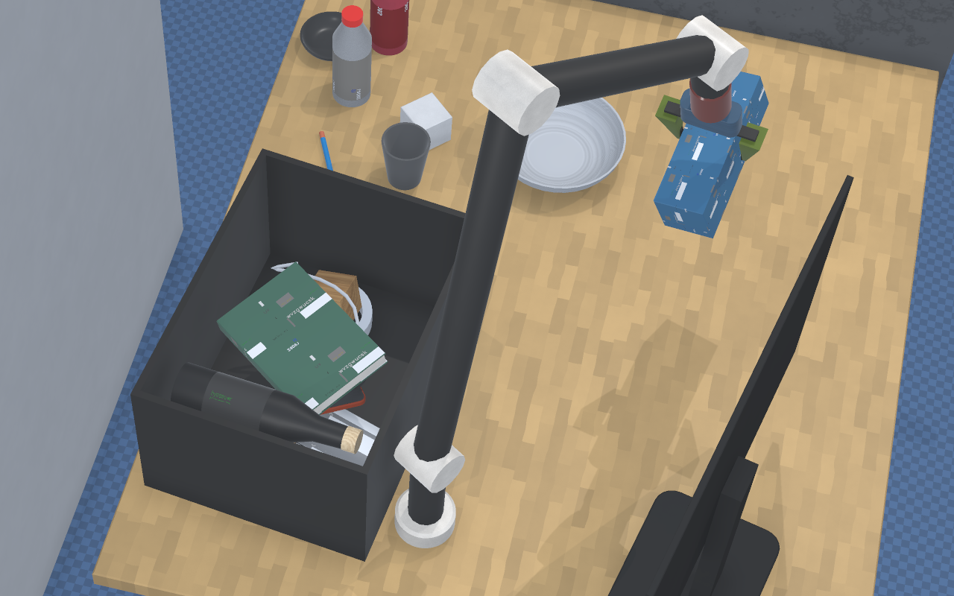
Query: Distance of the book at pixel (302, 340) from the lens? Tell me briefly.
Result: About 2.55m.
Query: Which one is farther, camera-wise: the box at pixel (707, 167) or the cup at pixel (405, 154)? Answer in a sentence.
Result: The cup sits farther back.
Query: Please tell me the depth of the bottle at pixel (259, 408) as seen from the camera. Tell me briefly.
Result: About 2.45m.
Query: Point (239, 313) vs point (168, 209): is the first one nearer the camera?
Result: Yep.
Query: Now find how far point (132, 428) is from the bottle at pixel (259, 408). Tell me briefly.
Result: Around 1.26m.
